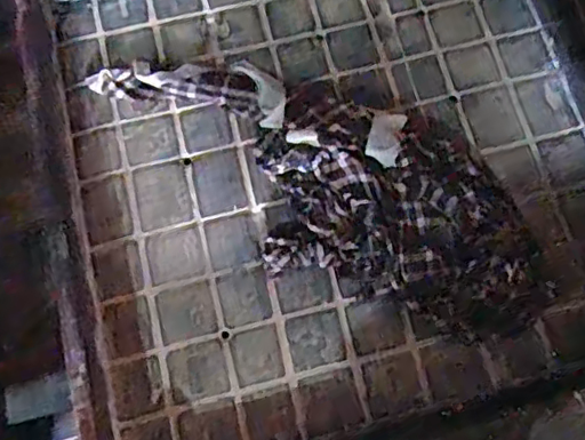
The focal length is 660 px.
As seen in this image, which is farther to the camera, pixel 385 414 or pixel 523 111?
pixel 523 111

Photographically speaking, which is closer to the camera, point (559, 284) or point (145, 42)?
point (559, 284)

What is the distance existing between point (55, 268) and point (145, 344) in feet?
0.355

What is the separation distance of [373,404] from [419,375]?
0.166 feet

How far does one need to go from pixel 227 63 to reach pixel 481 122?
277 millimetres

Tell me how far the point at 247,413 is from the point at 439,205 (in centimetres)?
26.5

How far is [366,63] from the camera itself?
705 mm

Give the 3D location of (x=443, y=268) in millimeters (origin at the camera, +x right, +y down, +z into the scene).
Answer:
(144, 46, 621)

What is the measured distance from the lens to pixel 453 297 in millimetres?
618

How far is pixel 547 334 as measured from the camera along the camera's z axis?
0.610 m

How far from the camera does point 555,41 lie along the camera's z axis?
69.4 cm

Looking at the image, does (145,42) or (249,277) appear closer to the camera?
(249,277)

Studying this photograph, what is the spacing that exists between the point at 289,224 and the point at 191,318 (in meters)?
0.129

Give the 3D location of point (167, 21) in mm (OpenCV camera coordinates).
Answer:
(-138, -220, 735)

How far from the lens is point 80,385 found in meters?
0.561

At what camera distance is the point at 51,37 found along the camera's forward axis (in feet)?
2.362

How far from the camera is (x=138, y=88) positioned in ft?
2.299

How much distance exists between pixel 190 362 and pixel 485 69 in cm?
42.8

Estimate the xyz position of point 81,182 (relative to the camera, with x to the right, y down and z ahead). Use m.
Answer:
(-0.213, -0.038, 0.682)

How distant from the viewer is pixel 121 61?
2.367 ft

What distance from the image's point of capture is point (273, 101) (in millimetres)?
686
